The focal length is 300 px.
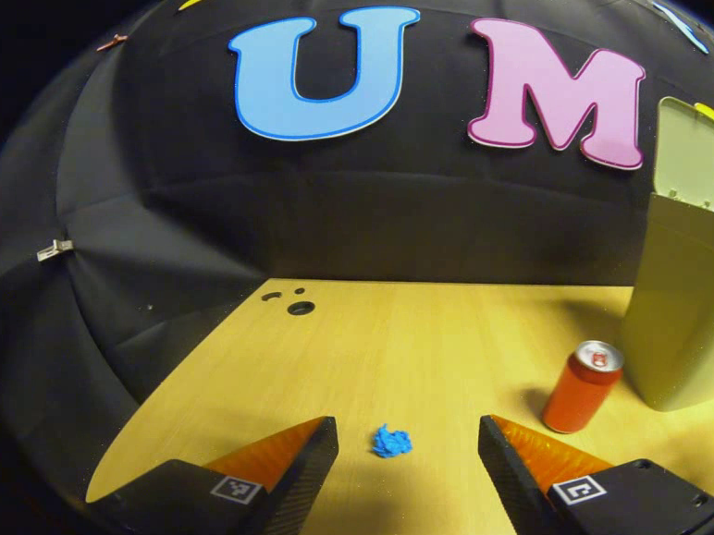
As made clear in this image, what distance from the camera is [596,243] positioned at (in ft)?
1.515

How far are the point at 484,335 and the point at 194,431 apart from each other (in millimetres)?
444

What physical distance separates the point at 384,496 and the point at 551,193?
22.44 inches

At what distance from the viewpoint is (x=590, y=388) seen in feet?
0.631

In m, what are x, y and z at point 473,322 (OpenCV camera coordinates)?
(0.195, 0.103, 0.461)

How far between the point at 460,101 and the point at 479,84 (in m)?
0.051

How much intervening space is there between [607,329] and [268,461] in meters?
0.569

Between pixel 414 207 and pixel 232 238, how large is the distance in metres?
0.386

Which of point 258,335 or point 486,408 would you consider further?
point 258,335

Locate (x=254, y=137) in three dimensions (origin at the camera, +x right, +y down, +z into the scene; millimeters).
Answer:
(-194, -271, 474)

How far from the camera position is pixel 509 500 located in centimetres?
6.9

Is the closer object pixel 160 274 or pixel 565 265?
pixel 565 265

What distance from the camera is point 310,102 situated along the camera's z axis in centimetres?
42.7

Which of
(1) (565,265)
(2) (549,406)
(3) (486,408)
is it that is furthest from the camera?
(1) (565,265)

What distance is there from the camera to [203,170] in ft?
1.697

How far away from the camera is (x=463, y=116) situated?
407 millimetres

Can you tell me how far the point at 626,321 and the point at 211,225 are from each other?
0.804 meters

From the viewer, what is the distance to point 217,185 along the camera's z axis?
533 mm

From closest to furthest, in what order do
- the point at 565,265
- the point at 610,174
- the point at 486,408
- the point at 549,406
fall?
the point at 549,406, the point at 486,408, the point at 610,174, the point at 565,265

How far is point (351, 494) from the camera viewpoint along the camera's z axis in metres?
0.194

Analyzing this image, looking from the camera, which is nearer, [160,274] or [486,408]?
[486,408]

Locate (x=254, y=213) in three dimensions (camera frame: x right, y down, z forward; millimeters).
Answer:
(-207, -123, 563)

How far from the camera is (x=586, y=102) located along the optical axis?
1.050ft
